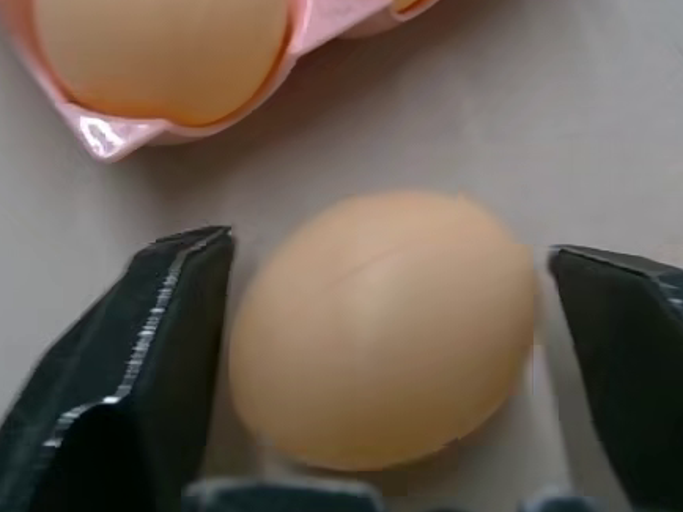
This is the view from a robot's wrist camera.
* **depth reading for the spot at pixel (x=21, y=276):** 0.11 meters.
* **nearest pick (the spot at pixel (x=397, y=377), the spot at pixel (x=400, y=181)):** The spot at pixel (x=397, y=377).
* **closest to lens, the spot at pixel (x=562, y=204) or the spot at pixel (x=469, y=315):** The spot at pixel (x=469, y=315).
* **dist the spot at pixel (x=397, y=377) to the spot at pixel (x=562, y=204):** 0.07 meters.
* **nearest pick (the spot at pixel (x=118, y=380), the spot at pixel (x=70, y=188)):** The spot at pixel (x=118, y=380).
